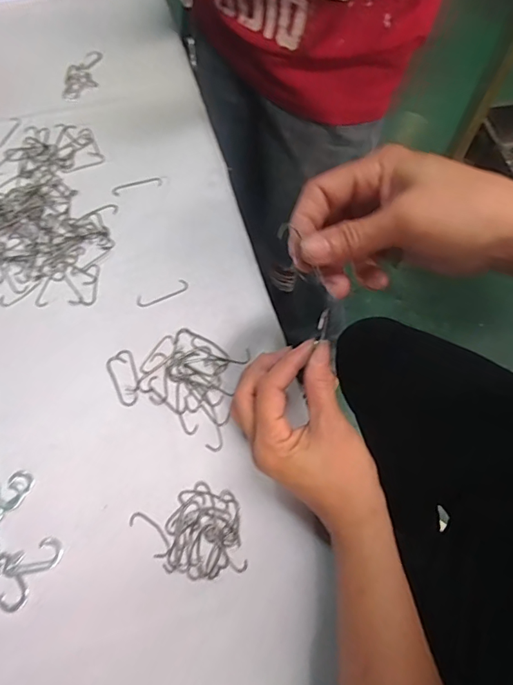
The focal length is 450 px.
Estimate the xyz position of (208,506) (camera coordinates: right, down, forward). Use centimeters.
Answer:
(-3.4, 11.6, 32.1)

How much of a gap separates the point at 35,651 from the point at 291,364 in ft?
0.791

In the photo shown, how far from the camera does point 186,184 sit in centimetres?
44.8

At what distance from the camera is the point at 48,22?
1.771 ft

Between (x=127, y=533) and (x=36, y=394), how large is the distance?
5.15 inches

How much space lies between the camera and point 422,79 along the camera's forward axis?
1578 millimetres

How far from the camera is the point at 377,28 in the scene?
49.5cm

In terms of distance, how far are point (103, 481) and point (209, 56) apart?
587 millimetres

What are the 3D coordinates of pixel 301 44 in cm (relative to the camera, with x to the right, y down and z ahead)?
(5.0, -33.2, 50.4)

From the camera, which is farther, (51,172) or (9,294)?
(51,172)

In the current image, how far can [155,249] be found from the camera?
0.417 metres

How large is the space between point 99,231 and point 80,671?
0.339m

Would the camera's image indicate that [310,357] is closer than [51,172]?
Yes

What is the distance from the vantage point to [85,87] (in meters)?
0.505

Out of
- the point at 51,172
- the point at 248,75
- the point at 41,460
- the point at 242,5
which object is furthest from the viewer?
the point at 248,75

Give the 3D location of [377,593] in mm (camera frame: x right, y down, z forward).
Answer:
(67, 139, 251)

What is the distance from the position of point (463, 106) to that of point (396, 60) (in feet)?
4.506

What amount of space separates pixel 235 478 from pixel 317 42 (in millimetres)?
472

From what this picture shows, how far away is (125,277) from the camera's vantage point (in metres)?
0.402

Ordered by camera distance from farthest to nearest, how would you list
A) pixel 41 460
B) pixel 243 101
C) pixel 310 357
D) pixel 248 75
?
pixel 243 101, pixel 248 75, pixel 41 460, pixel 310 357

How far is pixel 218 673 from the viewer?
11.00 inches

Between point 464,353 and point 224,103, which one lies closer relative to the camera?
point 464,353

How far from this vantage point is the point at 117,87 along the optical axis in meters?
0.505
